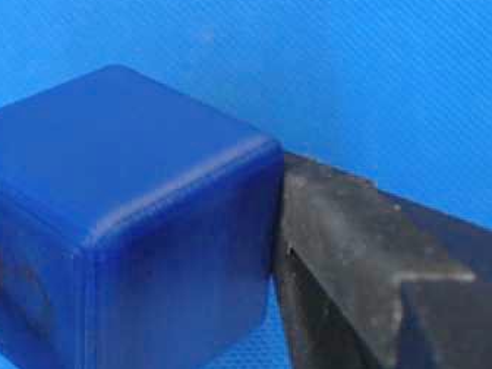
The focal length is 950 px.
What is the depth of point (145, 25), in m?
0.198
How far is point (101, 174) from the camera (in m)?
0.134
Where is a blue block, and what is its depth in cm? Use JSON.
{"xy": [113, 236], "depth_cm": 12.4}
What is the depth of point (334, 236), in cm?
11.9
